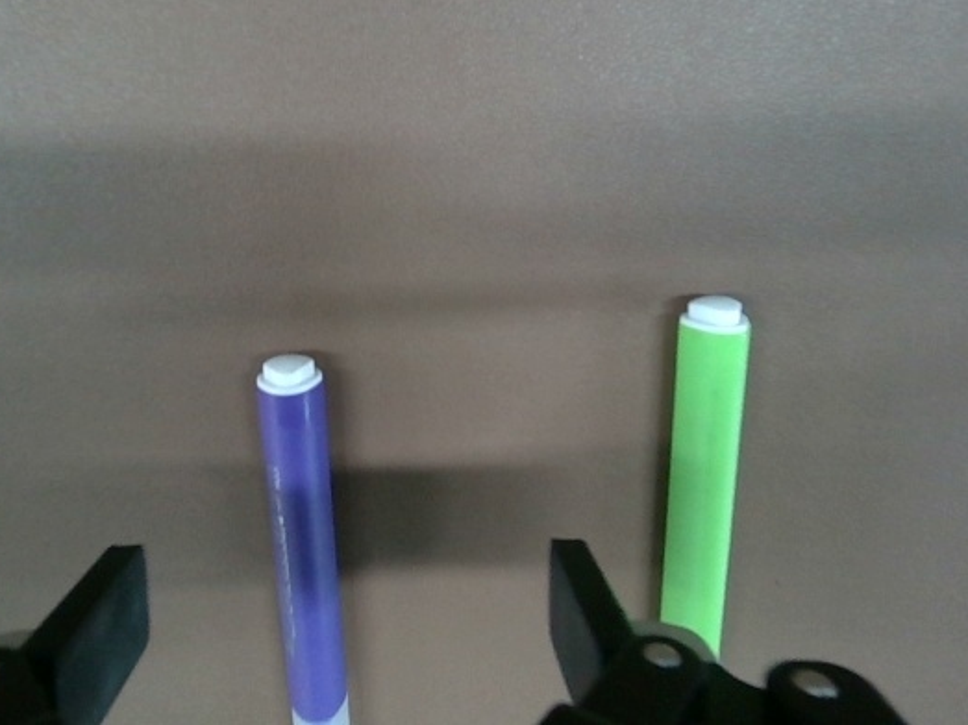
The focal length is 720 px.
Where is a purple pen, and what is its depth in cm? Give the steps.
Position in the image: (302, 540)
Edge pixels: (274, 542), (335, 538)
Apparent span = sqrt((335 - 274)**2 + (542 - 538)**2) = 61 px
Actual span ~ 1.5 cm
Distance from the camera = focal length * actual span / apparent span = 720 * 1.5 / 61 = 17.7 cm
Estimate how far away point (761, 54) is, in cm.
15.8
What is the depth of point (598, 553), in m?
0.188
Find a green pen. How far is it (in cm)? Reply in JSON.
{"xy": [709, 468], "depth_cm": 17.5}
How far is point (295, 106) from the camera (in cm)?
16.0
